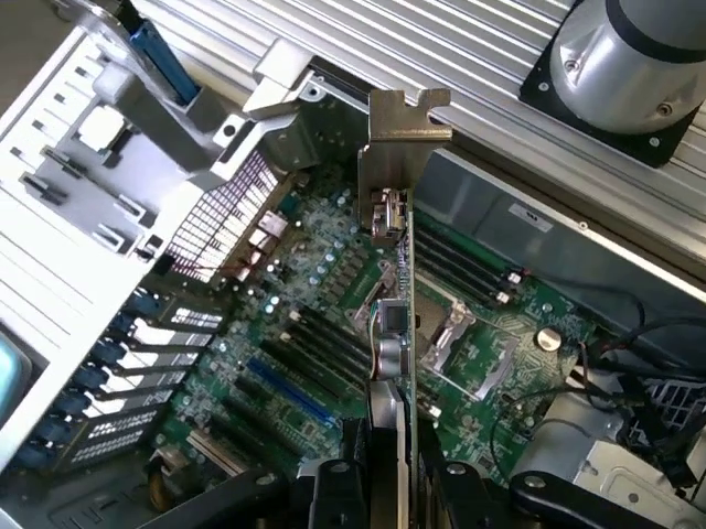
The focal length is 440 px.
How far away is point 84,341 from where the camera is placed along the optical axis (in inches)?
10.41

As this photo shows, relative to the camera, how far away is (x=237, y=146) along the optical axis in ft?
0.978

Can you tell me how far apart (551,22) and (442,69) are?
129 mm

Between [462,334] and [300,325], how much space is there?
145 mm

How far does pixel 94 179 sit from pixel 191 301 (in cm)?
24.3

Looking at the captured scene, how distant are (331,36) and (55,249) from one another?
38.5cm

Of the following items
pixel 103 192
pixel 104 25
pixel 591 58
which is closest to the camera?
pixel 104 25

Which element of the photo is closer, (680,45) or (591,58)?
(680,45)

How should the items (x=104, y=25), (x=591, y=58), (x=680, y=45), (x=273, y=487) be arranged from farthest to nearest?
(x=591, y=58) → (x=104, y=25) → (x=680, y=45) → (x=273, y=487)

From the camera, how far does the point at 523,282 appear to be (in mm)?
395

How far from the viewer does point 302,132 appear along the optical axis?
0.324 m

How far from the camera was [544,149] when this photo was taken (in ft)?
1.432

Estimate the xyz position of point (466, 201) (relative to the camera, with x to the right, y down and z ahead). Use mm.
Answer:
(86, -52, 328)

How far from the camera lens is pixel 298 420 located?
15.37 inches

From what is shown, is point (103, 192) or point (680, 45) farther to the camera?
point (103, 192)

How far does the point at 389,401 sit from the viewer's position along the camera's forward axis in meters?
0.129

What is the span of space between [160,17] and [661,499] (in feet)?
2.193

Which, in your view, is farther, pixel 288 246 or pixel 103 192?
pixel 103 192

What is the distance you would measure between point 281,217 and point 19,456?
269 mm

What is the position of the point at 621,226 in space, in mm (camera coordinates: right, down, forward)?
(155, -25, 248)

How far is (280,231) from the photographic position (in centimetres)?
39.5

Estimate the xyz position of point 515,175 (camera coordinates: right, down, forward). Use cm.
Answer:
(9.8, -5.6, 25.8)

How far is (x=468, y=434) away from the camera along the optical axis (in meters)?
0.374
